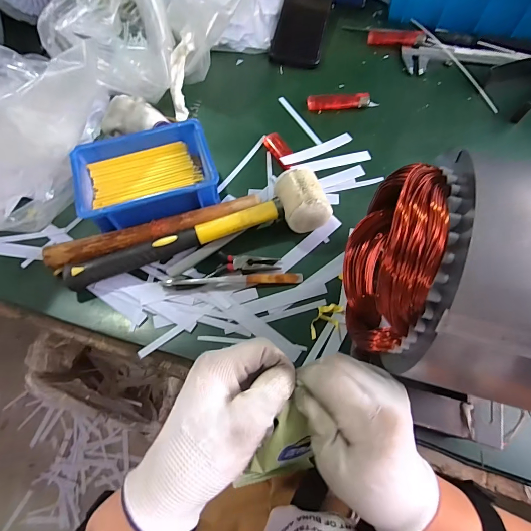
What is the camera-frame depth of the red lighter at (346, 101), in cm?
45.6
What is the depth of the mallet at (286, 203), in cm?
35.4
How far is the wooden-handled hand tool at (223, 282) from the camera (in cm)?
35.2
